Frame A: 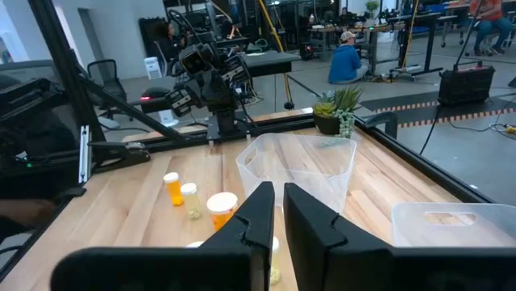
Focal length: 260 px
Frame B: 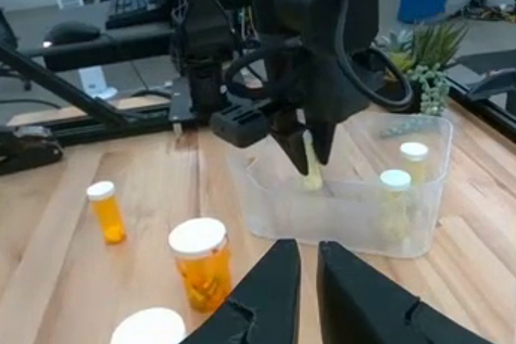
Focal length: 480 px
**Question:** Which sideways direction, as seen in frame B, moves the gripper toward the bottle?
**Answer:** left

